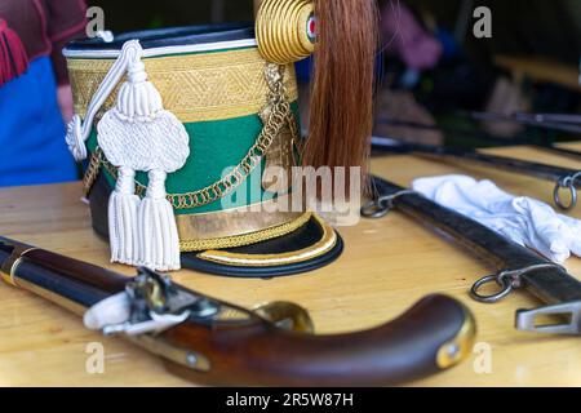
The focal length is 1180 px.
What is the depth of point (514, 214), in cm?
107.6
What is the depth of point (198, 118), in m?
0.958
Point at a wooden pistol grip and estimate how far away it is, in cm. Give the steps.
Pixel: (331, 354)
Edge pixels: (168, 367), (473, 338)
Size in pixels = sqrt((473 - 168)**2 + (367 - 338)**2) = 306 px
True size ~ 19.8 cm
Distance = focal length * true size / size in pixels = 1180 * 19.8 / 306 = 76.4 cm
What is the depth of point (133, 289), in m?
0.794
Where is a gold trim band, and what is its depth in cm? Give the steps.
Pixel: (191, 84)
Edge pixels: (72, 81), (295, 84)
Size in pixels = sqrt((295 - 72)**2 + (84 - 81)**2) = 223 px
True size ~ 18.0 cm
Distance = focal length * true size / size in pixels = 1180 * 18.0 / 223 = 95.2 cm
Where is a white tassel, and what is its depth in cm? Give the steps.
Pixel: (151, 155)
Edge pixels: (136, 41), (149, 266)
Size in pixels = sqrt((149 - 136)**2 + (266 - 41)**2) = 225 px
True size ~ 18.4 cm
Distance = focal length * true size / size in pixels = 1180 * 18.4 / 225 = 96.5 cm
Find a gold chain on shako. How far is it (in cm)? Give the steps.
Pixel: (240, 169)
Edge pixels: (85, 192), (292, 118)
Size in pixels = sqrt((292 - 85)**2 + (192 - 118)**2) = 220 px
True size ~ 18.4 cm
Distance = focal length * true size / size in pixels = 1180 * 18.4 / 220 = 98.7 cm
